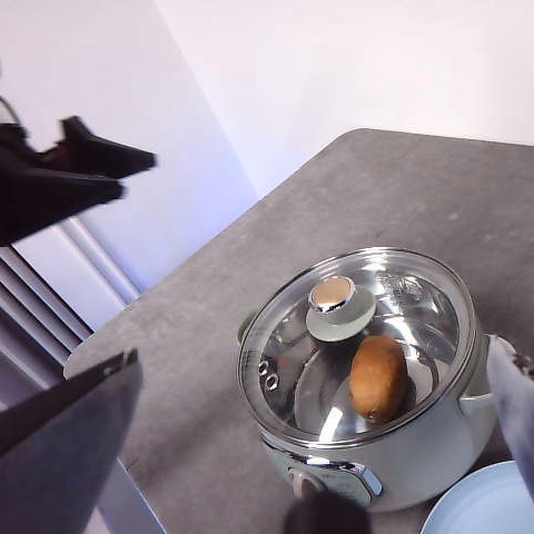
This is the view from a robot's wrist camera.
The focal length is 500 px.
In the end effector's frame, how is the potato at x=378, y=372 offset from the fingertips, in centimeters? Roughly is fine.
right: 6; down: 20; forward: 29

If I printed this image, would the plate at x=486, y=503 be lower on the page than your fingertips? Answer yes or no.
Yes.

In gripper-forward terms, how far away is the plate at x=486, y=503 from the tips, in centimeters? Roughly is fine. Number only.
23

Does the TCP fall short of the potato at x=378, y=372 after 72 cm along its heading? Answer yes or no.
No.

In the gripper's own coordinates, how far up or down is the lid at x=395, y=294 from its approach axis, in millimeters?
down: 160

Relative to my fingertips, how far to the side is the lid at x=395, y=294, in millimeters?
right: 86

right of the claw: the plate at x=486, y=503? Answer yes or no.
Yes.

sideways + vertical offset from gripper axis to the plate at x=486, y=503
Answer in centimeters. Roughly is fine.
right: 15; down: 29

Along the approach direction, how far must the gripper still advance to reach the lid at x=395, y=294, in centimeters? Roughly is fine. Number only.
39

